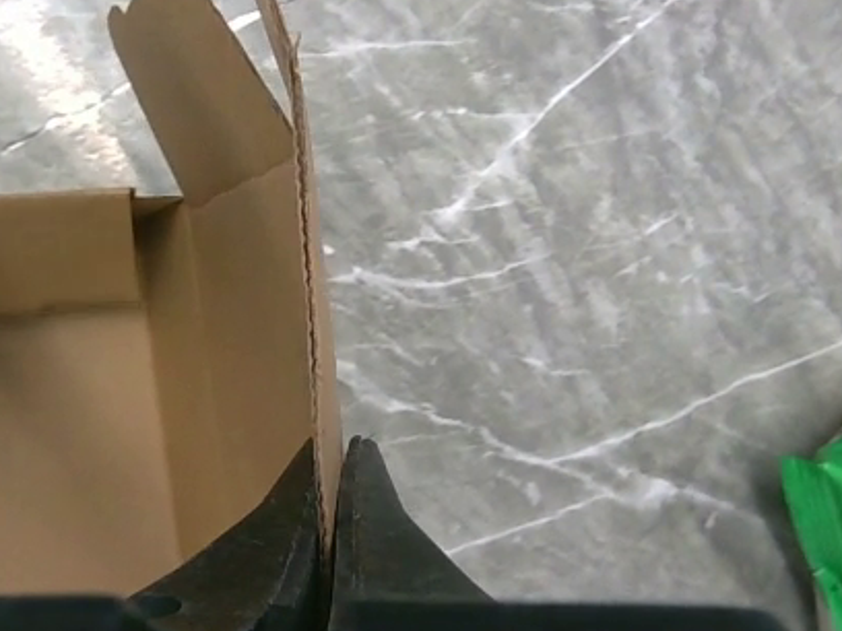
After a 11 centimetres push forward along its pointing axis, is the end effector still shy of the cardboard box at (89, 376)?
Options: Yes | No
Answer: No
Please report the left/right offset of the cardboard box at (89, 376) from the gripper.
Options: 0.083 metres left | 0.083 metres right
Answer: 0.083 metres left
